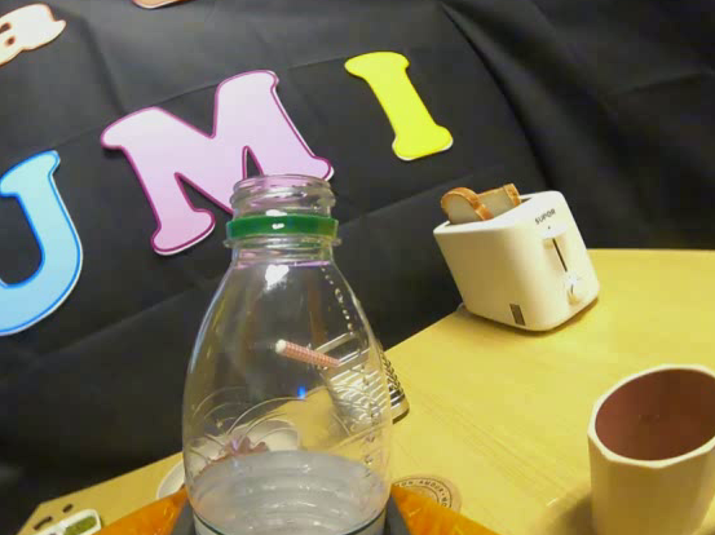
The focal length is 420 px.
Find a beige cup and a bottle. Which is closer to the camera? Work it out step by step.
Beige cup: at (640, 486), depth ≈ 12.2 cm
Bottle: at (283, 383), depth ≈ 9.9 cm
Compare the depths: 9.9 < 12.2
Answer: bottle
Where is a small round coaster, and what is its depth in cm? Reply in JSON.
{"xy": [433, 486], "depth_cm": 31.5}
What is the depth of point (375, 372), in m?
0.111
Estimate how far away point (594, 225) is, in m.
0.838
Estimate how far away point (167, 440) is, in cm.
66.9
